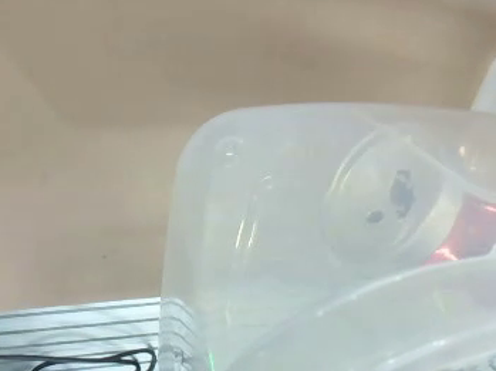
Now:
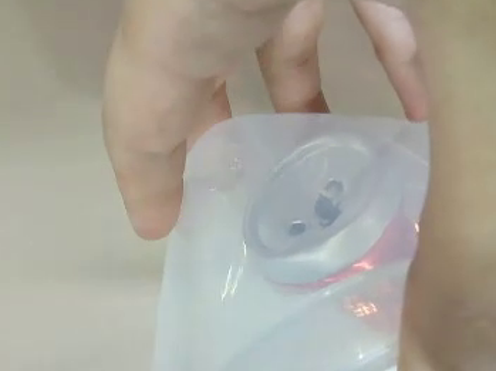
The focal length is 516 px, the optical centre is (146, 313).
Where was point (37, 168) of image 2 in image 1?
out of view
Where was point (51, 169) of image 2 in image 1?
out of view
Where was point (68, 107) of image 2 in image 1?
out of view
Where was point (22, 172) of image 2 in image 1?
out of view
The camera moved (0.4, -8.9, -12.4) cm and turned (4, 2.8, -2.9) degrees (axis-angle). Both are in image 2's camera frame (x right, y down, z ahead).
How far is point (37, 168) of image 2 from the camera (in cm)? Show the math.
Same point in image 1: out of view, so can't triangulate
Depth ≈ 28.4 cm
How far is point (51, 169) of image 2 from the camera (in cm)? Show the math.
Same point in image 1: out of view, so can't triangulate
Depth ≈ 28.6 cm
